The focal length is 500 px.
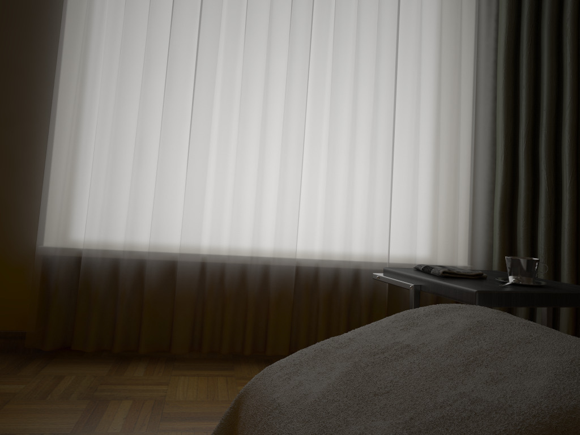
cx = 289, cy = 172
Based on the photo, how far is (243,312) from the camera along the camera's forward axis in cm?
233

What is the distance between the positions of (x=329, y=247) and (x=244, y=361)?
655 mm

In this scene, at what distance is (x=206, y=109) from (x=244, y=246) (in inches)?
26.3

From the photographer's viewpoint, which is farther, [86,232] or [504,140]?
[504,140]

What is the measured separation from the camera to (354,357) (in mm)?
938

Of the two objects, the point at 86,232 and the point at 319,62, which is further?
the point at 319,62

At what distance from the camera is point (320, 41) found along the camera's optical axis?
2.46 meters

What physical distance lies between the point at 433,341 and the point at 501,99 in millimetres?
1902

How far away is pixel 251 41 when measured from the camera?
7.90ft

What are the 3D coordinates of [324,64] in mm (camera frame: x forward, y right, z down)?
(2463, 171, -530)

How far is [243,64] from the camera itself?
2.39 m

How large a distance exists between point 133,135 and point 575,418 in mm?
2074

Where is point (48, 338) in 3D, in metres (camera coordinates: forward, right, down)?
(2.15, -1.04, 0.71)

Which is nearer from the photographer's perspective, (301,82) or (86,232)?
(86,232)

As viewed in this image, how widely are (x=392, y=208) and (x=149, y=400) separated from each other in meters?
1.39

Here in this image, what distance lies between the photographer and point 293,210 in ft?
7.79

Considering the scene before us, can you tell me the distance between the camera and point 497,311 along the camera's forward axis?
1072mm

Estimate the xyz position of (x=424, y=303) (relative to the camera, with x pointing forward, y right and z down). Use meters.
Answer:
(2.47, 0.66, 0.65)

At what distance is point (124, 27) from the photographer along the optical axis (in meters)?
2.30

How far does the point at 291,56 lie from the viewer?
7.94 feet

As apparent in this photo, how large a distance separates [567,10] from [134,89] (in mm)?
2057
